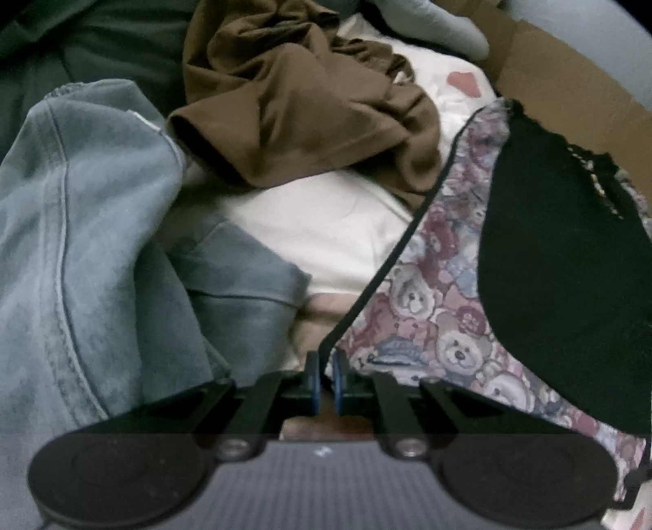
The spot at [250, 65] — depth?
=> Approximately 9.6 inches.
The black garment located at [562, 265] — depth?
=> Approximately 9.7 inches.
The crumpled brown garment located at [294, 106] — depth?
=> Approximately 9.2 inches.
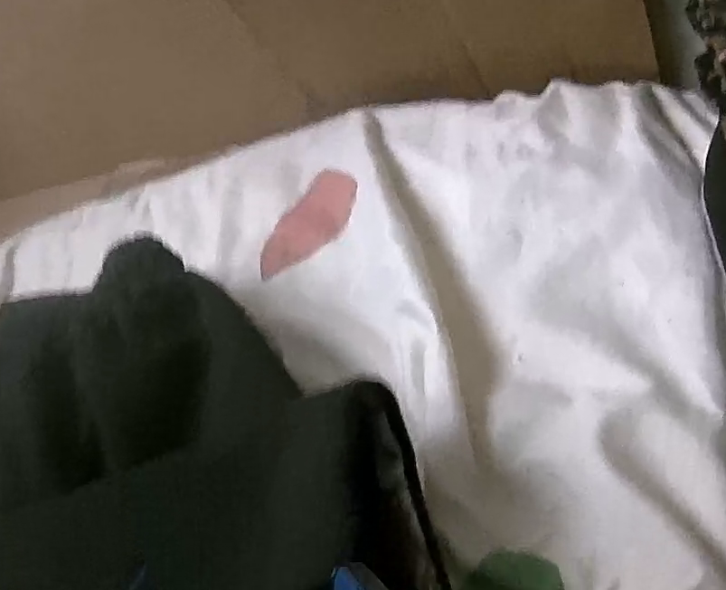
The brown cardboard sheet located at [261, 2] — depth?
=> Approximately 14.7 inches.
The spot at [115, 315] — depth?
=> Approximately 12.1 inches.
The spot at [236, 488] — depth?
=> Approximately 8.7 inches.
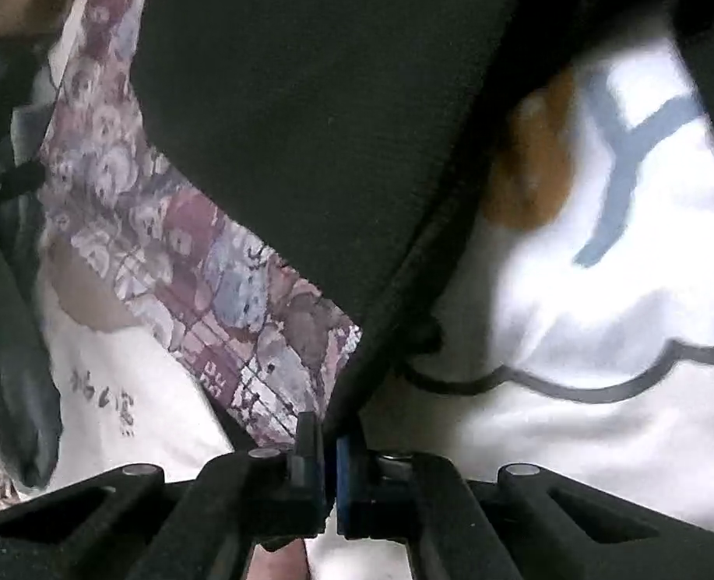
The spot at [564, 81] — depth?
=> Approximately 5.4 inches.
The print cloth located at [150, 200] — depth?
=> Approximately 10.4 inches.
The spot at [63, 431] — depth?
=> Approximately 14.4 inches.
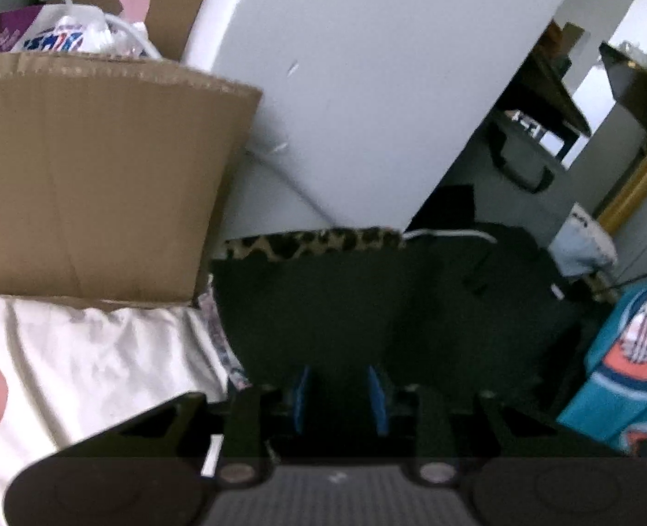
The cream sheet located at [86, 359] — depth?
=> Approximately 7.7 inches.
The pale grey panel located at [368, 86] — depth?
=> Approximately 8.9 inches.
The spot at [170, 325] — depth?
=> Approximately 9.7 inches.
